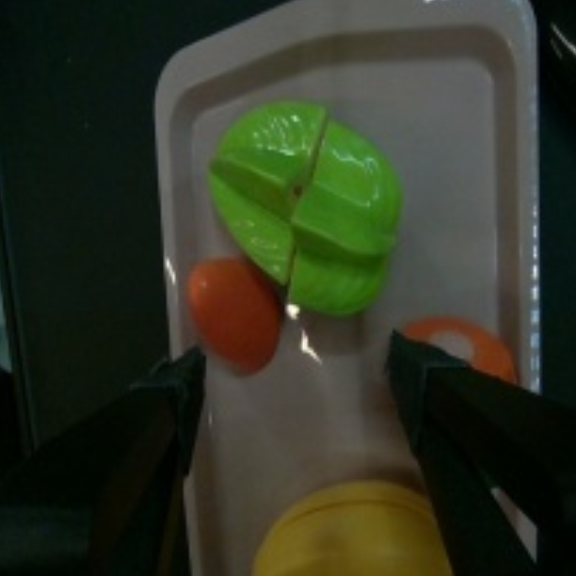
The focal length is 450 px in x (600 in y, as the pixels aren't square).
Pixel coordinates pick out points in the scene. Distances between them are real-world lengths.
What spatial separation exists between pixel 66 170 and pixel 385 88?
15.4 cm

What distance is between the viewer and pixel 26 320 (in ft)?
0.757

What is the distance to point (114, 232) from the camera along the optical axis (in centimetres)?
20.9

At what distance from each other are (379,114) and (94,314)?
0.152 meters

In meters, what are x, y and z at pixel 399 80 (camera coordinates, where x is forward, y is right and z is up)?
(0.152, 0.037, 0.052)

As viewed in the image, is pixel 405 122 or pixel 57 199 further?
pixel 57 199

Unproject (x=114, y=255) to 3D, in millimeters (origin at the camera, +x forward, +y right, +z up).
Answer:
(210, -83, 12)

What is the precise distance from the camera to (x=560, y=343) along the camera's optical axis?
0.478ft

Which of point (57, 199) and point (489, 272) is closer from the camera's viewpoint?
point (489, 272)

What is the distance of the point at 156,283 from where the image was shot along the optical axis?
0.204 meters

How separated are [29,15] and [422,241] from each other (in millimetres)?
200

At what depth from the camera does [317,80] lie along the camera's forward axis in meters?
0.161

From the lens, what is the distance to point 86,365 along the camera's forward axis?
0.725ft

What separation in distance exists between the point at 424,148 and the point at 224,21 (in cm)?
8.9

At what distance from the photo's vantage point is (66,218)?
216 mm

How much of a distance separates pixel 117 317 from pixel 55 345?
43mm

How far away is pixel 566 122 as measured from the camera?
0.463 ft

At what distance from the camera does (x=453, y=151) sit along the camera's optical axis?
0.149 metres

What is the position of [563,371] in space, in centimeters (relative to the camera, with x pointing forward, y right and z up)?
(14.6, 9.0, -2.1)

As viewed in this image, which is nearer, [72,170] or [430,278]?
[430,278]
